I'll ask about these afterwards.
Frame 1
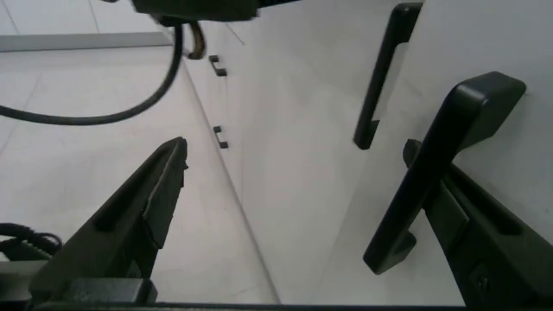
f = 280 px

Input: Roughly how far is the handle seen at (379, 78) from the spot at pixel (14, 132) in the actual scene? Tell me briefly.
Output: Somewhere around 56.1in.
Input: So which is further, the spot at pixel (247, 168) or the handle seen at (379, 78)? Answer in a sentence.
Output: I think the spot at pixel (247, 168).
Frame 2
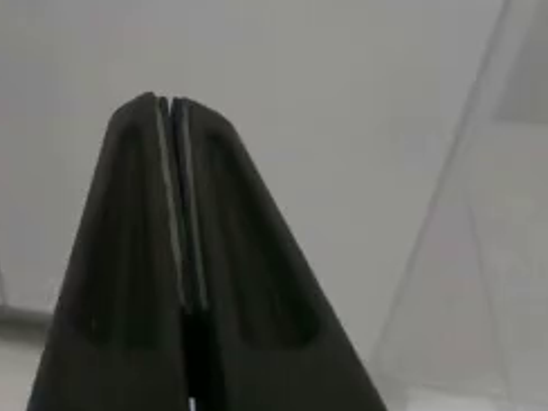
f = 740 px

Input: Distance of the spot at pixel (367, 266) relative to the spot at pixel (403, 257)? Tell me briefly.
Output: Best guess: 1.2in.
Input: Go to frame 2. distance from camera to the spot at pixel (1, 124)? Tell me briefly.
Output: Looks like 23.2in.
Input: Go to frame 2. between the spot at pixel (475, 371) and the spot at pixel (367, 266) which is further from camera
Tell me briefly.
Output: Probably the spot at pixel (475, 371).
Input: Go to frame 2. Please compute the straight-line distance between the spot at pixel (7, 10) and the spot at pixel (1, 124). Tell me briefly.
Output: About 4.5in apart.
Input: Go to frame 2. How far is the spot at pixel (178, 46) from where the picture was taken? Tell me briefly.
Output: About 20.9in.
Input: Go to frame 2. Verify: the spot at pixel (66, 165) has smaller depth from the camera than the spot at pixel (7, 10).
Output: Nope.
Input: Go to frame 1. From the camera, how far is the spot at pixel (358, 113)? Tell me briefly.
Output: 8.9in.
